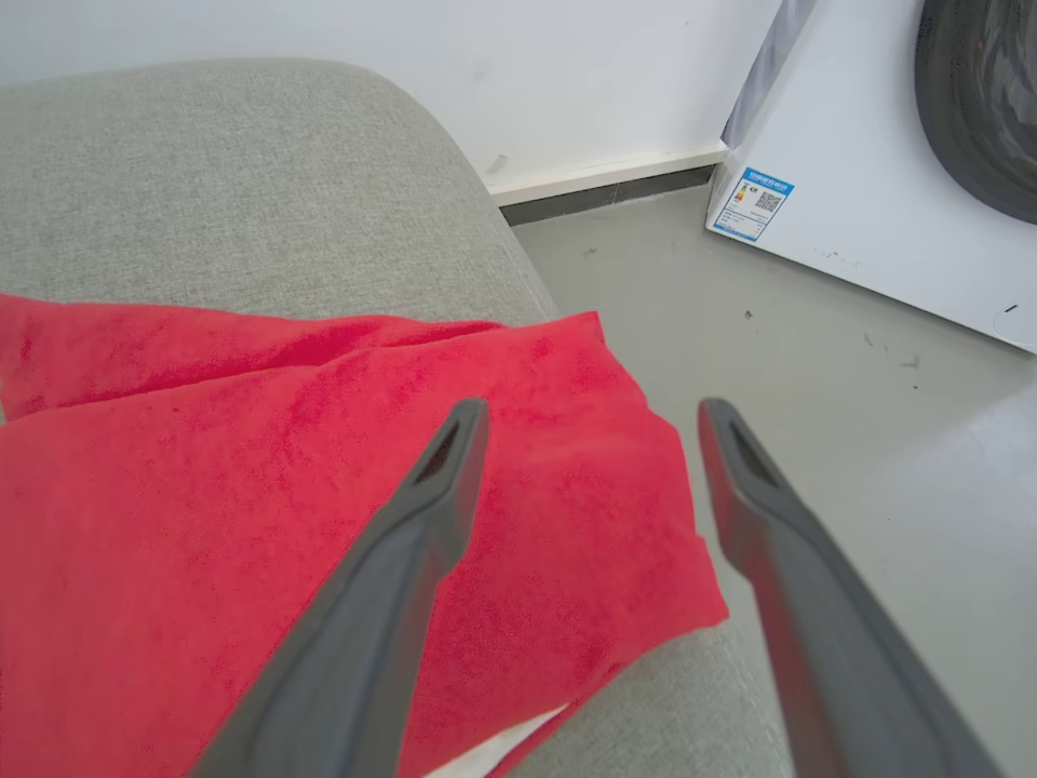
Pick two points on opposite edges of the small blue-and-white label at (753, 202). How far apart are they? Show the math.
True span ≈ 10.6 cm
Endpoints: (732, 237), (771, 176)
Apparent span = sqrt((771 - 732)^2 + (237 - 176)^2) = 72 px
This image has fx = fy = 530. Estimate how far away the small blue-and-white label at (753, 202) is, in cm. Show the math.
Distance from the camera = focal length * true span / apparent span = 530 * 10.6 / 72 = 78.0 cm
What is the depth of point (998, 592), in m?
0.69
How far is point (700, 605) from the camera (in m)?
0.16
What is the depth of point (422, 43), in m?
0.50
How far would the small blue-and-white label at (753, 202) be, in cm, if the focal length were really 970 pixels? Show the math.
Distance from the camera = focal length * true span / apparent span = 970 * 10.6 / 72 = 142.8 cm
